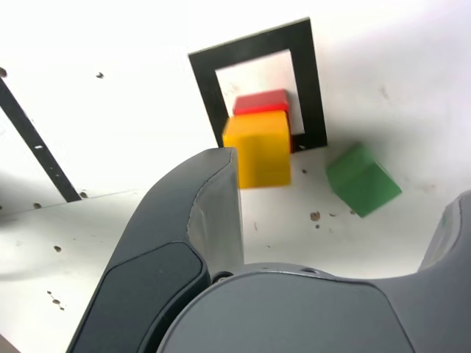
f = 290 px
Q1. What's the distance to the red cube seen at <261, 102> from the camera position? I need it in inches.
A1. Somewhere near 8.5 in.

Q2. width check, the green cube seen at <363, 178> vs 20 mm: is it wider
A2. yes

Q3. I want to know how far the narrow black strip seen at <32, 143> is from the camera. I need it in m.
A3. Looks like 0.288 m.

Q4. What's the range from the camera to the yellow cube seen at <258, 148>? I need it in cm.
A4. Estimated at 17.9 cm.

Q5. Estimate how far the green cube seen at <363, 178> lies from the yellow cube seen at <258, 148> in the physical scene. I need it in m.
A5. It's about 0.103 m.

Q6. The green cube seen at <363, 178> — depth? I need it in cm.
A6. Around 22.8 cm.

